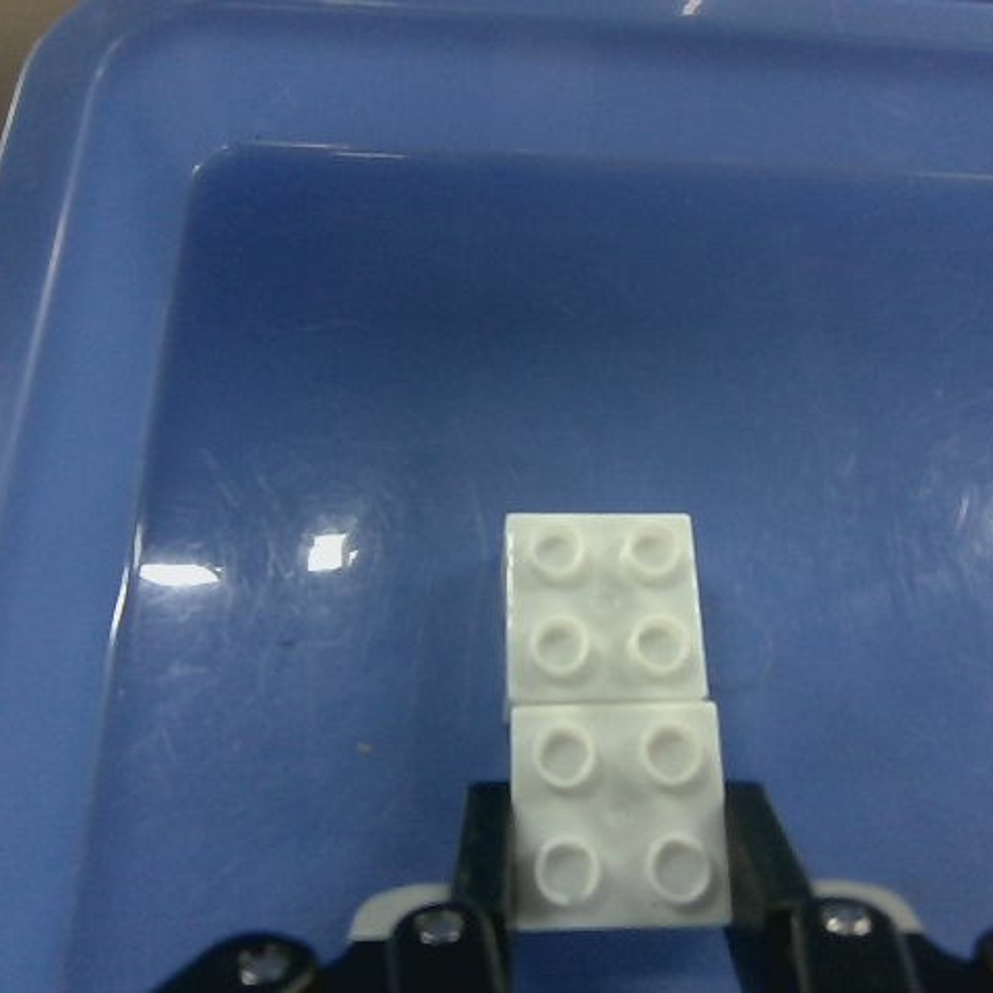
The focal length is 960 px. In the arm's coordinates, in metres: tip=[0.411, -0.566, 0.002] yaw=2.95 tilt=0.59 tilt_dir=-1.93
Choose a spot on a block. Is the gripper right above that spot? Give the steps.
Block: pixel (615, 780)
Spot straight below the gripper: (614, 842)
Gap right in the picture: about -0.002 m
Gap up in the picture: about 0.007 m
Picture right, in the arm's axes = (cos(yaw), sin(yaw)) = (cos(2.95), sin(2.95)) = (-0.982, 0.190)
Picture up, in the arm's axes = (-sin(yaw), cos(yaw)) = (-0.190, -0.982)
Move = gap right * picture right + gap up * picture up = -0.002 * (-0.982, 0.190) + 0.007 * (-0.190, -0.982) = (0.001, -0.007) m
New position = tip + move = (0.411, -0.566) + (0.001, -0.007) = (0.412, -0.573) m
Distance to move = sqrt(0.001^2 + (-0.007)^2) = 0.007 m
Lined up (within 0.02 m)? 0.007 < 0.02, so yes
